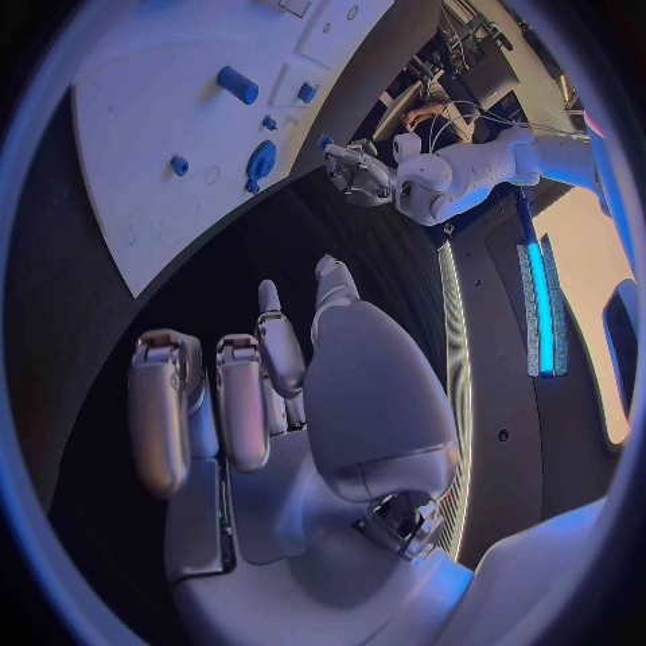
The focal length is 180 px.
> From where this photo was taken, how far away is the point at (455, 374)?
Looking through the camera, the point at (455, 374) is about 1.27m away.
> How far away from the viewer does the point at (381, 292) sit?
From the viewpoint of this photo, the point at (381, 292) is 1.02m away.
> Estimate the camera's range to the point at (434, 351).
The distance from the camera to the point at (434, 351) comes out to 1.28m.
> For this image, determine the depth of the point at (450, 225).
From where the picture was taken, the point at (450, 225) is about 1.99m away.
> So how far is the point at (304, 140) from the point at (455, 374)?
From the point at (304, 140) to the point at (455, 374) it is 1.68m.
